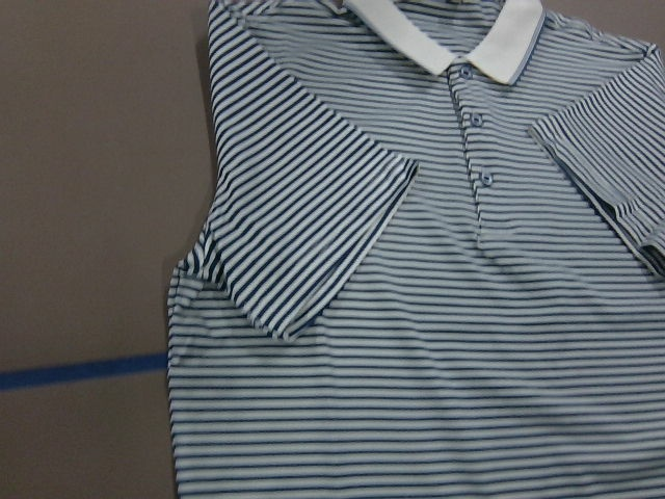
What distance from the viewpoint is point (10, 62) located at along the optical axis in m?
0.325

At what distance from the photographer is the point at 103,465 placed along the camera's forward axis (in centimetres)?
25.0

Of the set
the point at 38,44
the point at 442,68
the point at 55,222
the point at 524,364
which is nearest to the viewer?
the point at 55,222

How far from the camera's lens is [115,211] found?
302mm

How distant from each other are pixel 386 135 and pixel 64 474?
292mm

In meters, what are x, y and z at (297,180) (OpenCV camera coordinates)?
(-0.024, -0.049, 0.328)

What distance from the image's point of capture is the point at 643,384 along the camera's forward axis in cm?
32.3

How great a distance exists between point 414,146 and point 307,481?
24.1 cm

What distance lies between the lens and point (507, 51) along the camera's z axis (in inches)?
16.20

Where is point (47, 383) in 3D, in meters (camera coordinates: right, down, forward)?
(-0.154, 0.070, 0.259)

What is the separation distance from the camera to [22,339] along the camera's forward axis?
265 millimetres

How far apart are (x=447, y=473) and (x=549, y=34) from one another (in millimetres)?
385

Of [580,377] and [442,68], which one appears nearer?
[580,377]

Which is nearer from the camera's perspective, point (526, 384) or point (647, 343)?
point (526, 384)

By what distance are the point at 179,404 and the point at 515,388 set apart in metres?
0.204

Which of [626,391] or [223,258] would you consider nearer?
[223,258]

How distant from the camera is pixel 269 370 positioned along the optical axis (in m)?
0.280

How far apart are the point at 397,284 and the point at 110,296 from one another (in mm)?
176

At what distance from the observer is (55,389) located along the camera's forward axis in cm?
25.9

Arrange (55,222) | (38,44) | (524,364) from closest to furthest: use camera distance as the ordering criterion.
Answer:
1. (55,222)
2. (524,364)
3. (38,44)

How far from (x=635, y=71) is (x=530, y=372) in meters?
0.314

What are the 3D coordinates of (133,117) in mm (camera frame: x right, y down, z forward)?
(-135, -91, 328)

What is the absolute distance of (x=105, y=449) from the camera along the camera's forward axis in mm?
253
